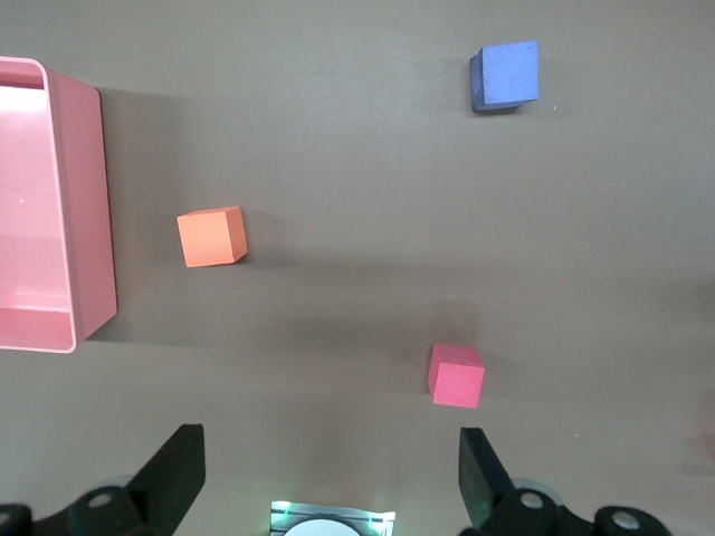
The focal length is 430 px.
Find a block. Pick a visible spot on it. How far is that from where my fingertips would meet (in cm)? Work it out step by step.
Where the fingertips would meet: pixel (333, 436), depth ~ 16.4 cm
Block: pixel (505, 69), depth ~ 45.9 cm
Forward = object depth - fingertip depth = 45.9 - 16.4 = 29.5 cm
Right of the fingertips ~ 16.4 cm
Down from the fingertips ~ -27.9 cm
Total distance = sqrt(forward**2 + right**2 + down**2) = sqrt(29.5**2 + 16.4**2 + (-27.9)**2) = 43.8 cm
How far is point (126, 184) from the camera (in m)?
0.559
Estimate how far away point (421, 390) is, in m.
0.621
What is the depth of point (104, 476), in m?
0.674
